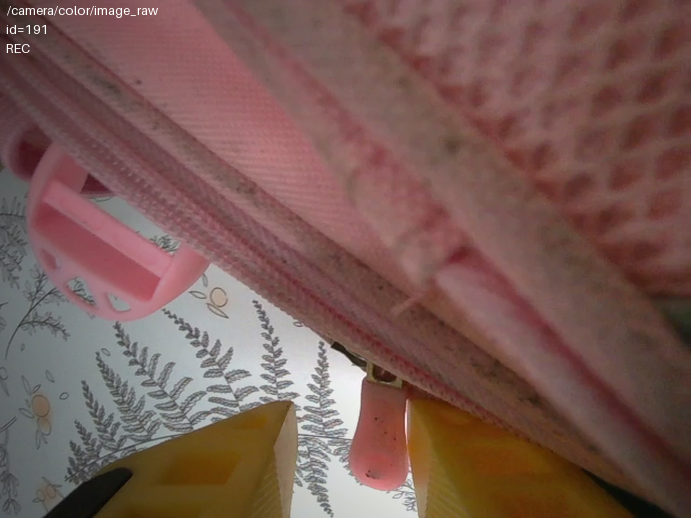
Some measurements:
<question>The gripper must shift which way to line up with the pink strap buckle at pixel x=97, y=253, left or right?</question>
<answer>Left.</answer>
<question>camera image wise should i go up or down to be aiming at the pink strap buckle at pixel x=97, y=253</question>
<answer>Up.</answer>
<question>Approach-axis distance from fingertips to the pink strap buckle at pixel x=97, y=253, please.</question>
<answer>~7 mm.</answer>
